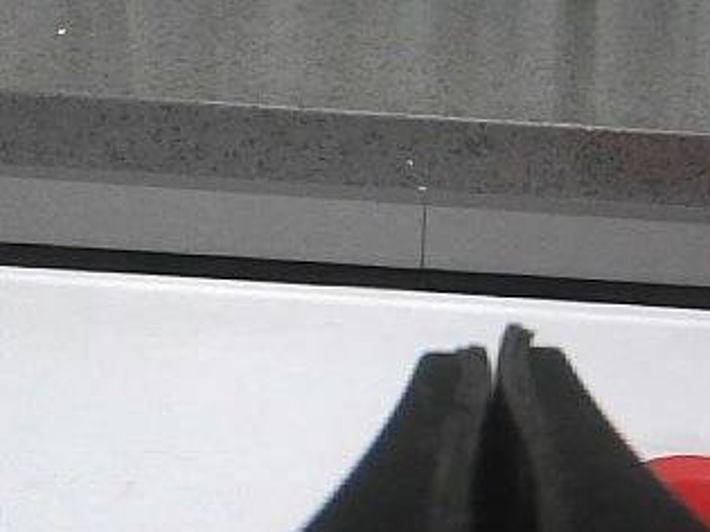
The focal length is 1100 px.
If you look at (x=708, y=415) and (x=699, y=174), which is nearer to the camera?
(x=708, y=415)

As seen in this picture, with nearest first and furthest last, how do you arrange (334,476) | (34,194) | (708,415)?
(334,476)
(708,415)
(34,194)

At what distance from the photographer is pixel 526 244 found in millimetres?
569

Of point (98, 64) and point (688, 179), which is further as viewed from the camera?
point (98, 64)

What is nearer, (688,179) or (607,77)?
(688,179)

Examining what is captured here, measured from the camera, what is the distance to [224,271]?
0.604 meters

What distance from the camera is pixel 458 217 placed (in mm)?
567

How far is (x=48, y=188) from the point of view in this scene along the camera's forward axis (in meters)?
0.594

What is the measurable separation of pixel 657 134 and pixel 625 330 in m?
0.099

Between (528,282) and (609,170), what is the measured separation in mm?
84

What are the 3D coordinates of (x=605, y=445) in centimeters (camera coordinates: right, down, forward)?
(2.2, 1.6, 9.7)

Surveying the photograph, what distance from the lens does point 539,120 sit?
53.2cm

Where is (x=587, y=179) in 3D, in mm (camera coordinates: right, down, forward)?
(114, -42, 536)

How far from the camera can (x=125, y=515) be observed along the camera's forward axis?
42.8cm

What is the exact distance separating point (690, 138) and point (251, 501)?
263 millimetres

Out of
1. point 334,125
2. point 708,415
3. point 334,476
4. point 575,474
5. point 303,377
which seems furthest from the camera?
point 334,125

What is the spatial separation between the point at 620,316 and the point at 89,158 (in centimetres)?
28.1

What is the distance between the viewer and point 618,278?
0.571 m

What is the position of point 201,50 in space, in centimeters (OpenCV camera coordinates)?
(-8.8, -12.4, 64.2)

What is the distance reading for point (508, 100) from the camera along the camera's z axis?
1.842ft

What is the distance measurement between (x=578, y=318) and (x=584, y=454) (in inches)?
18.45

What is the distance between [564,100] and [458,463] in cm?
48.7

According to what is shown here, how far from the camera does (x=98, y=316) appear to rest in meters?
0.561
